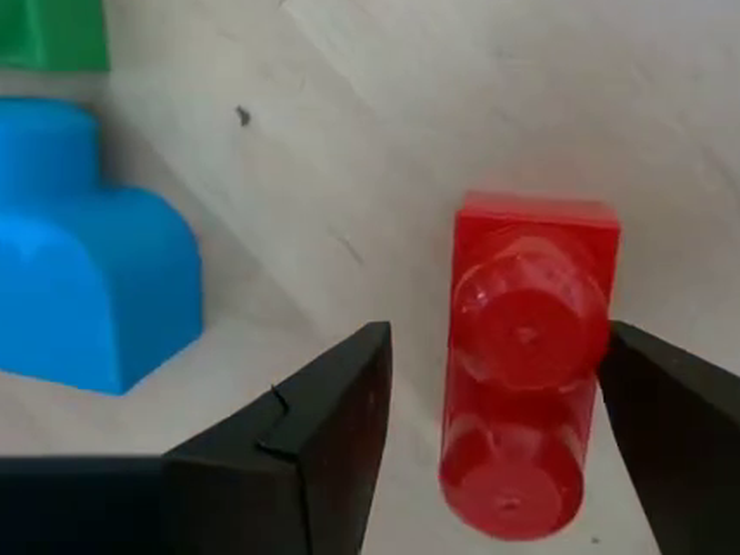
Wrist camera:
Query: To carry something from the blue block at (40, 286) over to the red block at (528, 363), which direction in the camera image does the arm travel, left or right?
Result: right
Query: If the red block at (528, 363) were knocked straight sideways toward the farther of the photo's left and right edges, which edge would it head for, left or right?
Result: left
